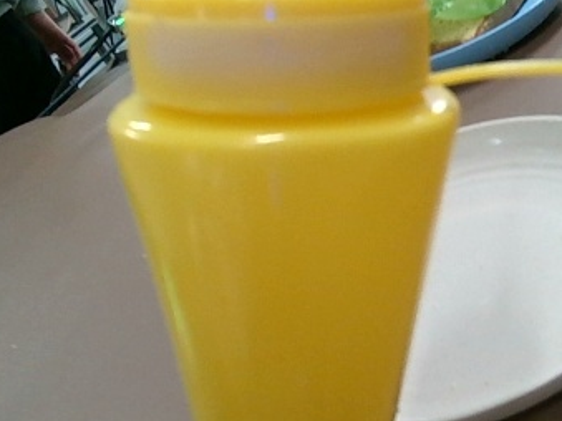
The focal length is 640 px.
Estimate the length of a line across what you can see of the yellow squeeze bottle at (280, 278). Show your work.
Real size ~ 3.1 cm
Opposite edges: (164, 309), (428, 240)
Size in pixels = sqrt((428 - 164)**2 + (309 - 240)**2) = 273 px
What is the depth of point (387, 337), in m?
0.076
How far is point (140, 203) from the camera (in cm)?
6.8
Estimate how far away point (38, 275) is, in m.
0.530
